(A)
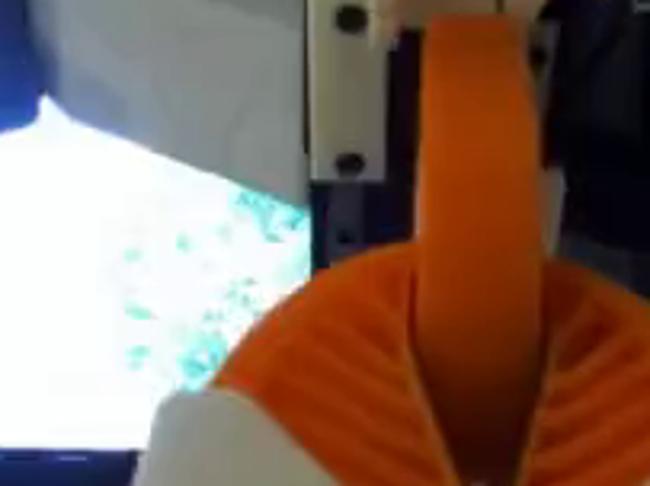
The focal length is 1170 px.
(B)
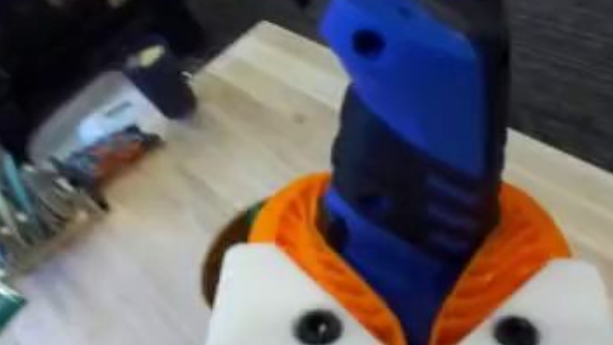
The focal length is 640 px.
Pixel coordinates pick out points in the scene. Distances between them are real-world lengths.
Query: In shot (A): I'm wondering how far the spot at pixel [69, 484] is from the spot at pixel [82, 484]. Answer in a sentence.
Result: Going straight from the spot at pixel [82, 484] to the spot at pixel [69, 484] covers 0.02m.
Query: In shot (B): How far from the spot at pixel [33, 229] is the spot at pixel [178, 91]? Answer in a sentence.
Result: A straight line from the spot at pixel [178, 91] to the spot at pixel [33, 229] would be 0.26m long.
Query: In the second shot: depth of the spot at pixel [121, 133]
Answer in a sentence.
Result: The z-distance from the camera to the spot at pixel [121, 133] is 0.97m.
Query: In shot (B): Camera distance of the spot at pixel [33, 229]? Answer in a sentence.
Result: The scene depth at the spot at pixel [33, 229] is 0.84m.
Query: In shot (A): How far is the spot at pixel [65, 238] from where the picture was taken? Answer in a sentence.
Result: Looking through the camera, the spot at pixel [65, 238] is about 2.89m away.
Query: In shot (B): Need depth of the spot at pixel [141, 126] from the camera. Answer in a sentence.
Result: The range from the camera to the spot at pixel [141, 126] is 0.99m.
